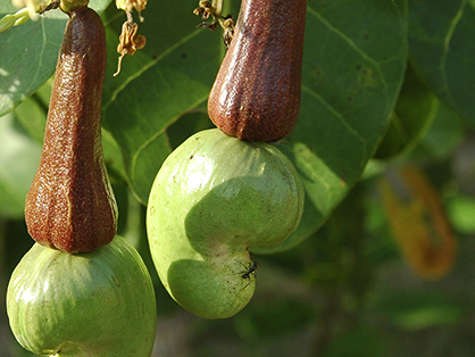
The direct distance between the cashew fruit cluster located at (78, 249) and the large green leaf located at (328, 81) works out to 3.1 inches.
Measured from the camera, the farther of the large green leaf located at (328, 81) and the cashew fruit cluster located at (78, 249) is the large green leaf.
